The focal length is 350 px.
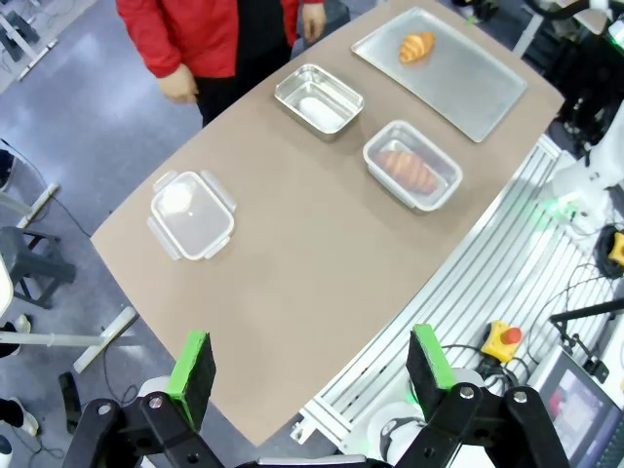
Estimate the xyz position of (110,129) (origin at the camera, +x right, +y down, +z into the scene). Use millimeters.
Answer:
(-1223, -670, 1840)

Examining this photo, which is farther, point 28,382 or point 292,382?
point 28,382

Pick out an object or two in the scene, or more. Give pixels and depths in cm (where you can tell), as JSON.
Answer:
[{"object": "clear airtight container", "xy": [411, 164]}, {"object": "golden croissant", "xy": [416, 46], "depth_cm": 78.8}, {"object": "clear clip lid", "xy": [192, 215]}, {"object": "steel box", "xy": [319, 97], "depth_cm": 79.6}]

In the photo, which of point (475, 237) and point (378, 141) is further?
point (475, 237)

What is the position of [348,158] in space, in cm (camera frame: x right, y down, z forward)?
(8.0, -17.5, 75.2)

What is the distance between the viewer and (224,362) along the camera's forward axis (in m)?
0.649

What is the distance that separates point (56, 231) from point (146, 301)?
1521 mm

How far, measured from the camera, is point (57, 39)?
2.146 meters

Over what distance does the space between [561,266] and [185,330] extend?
3.158 feet

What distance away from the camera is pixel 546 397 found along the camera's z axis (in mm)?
659

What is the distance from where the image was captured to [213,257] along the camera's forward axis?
0.705 metres

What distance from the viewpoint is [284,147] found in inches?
30.09

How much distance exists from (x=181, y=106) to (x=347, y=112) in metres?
1.447

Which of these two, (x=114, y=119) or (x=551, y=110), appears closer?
(x=551, y=110)

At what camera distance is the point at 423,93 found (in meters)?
0.794

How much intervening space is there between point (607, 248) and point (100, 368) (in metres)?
2.184

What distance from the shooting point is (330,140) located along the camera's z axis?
0.760 meters

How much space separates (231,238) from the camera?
2.342ft
